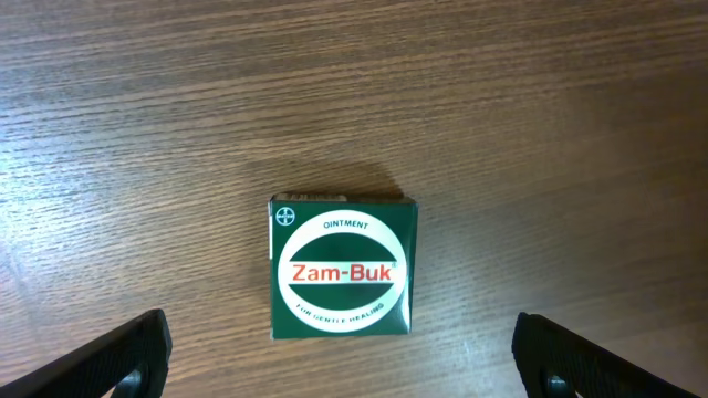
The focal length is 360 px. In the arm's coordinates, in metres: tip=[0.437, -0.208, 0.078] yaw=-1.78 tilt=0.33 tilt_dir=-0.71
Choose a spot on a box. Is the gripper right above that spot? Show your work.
Box: pixel (343, 238)
Where the gripper would land: (328, 257)
Gap right in the picture: about 0.007 m
Gap up in the picture: about 0.008 m
Picture right, in the arm's axes = (cos(yaw), sin(yaw)) = (cos(-1.78), sin(-1.78)) = (-0.208, -0.978)
Picture up, in the arm's axes = (-sin(yaw), cos(yaw)) = (0.978, -0.208)
Move = gap right * picture right + gap up * picture up = 0.007 * (-0.208, -0.978) + 0.008 * (0.978, -0.208) = (0.006, -0.009) m
Target = tip + move = (0.437, -0.208) + (0.006, -0.009) = (0.443, -0.217) m
Length of the move = sqrt(0.006^2 + (-0.009)^2) = 0.011 m
Lined up (within 0.02 m)? 0.011 < 0.02, so yes
